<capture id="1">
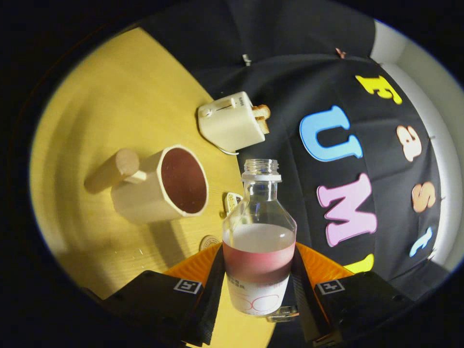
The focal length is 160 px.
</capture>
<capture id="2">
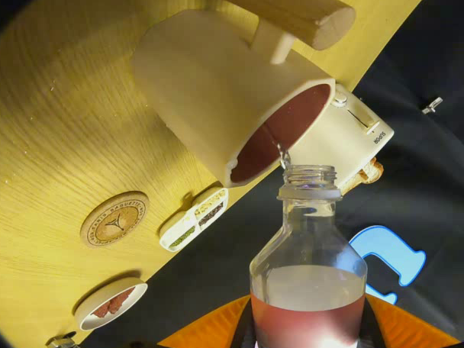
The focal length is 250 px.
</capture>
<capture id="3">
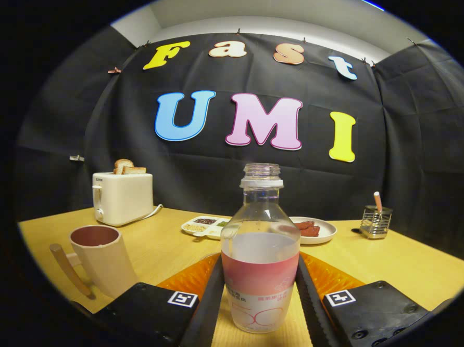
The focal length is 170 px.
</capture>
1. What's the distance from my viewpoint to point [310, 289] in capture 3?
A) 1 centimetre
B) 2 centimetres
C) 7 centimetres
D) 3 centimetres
C) 7 centimetres
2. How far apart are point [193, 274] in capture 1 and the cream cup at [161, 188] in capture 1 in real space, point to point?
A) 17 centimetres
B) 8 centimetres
B) 8 centimetres
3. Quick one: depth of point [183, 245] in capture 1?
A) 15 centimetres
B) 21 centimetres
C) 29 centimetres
B) 21 centimetres
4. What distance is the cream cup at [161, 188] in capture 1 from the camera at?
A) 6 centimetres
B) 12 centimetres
B) 12 centimetres
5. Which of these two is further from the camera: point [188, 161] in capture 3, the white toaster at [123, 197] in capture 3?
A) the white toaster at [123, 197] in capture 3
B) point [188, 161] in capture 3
B) point [188, 161] in capture 3
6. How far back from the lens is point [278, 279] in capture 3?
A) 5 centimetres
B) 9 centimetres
B) 9 centimetres
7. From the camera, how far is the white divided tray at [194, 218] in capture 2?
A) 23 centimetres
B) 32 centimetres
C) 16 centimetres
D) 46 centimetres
B) 32 centimetres
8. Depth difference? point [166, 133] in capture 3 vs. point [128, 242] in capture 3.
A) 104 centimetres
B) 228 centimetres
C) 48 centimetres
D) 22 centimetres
C) 48 centimetres
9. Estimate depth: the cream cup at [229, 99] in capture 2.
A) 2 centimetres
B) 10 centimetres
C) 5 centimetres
B) 10 centimetres
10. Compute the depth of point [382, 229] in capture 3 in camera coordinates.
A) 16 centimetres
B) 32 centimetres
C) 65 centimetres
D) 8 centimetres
B) 32 centimetres
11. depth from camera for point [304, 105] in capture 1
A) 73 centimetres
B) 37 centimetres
A) 73 centimetres
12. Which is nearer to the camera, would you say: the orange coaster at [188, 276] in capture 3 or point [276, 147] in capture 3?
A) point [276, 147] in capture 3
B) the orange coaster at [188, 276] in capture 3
B) the orange coaster at [188, 276] in capture 3
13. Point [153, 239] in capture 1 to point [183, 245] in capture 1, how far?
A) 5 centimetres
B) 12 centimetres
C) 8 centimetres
A) 5 centimetres
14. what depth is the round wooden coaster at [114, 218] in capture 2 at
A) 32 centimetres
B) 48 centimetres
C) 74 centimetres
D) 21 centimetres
D) 21 centimetres
